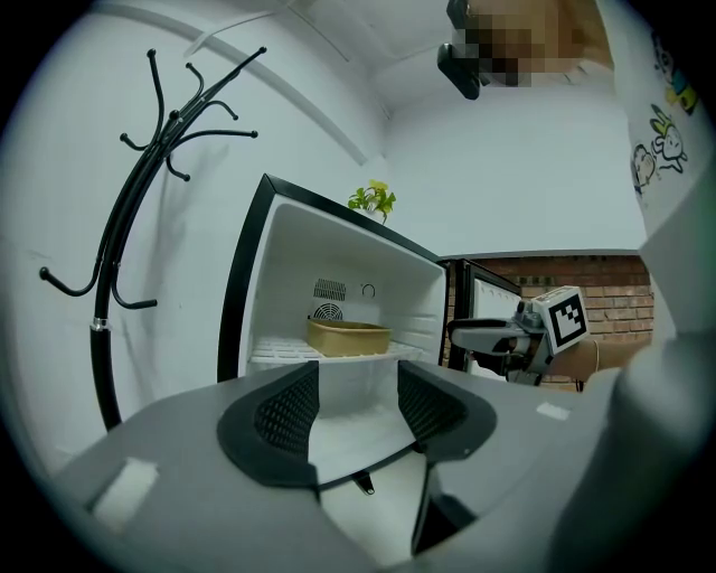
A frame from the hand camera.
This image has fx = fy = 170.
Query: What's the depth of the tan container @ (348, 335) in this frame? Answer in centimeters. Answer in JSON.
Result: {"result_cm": 26.9}
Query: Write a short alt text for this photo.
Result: A gripper faces an open fridge in a white-walled room, with a black coat rack to the left.
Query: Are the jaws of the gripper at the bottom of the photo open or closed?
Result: They are open.
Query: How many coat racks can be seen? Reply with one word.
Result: One
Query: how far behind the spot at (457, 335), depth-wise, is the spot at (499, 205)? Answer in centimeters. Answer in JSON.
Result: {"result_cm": 46.1}
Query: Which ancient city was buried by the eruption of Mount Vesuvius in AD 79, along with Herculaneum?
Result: Pompeii was buried by the eruption of Mount Vesuvius in AD 79.
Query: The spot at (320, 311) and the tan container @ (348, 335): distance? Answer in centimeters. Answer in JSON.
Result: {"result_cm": 15.0}
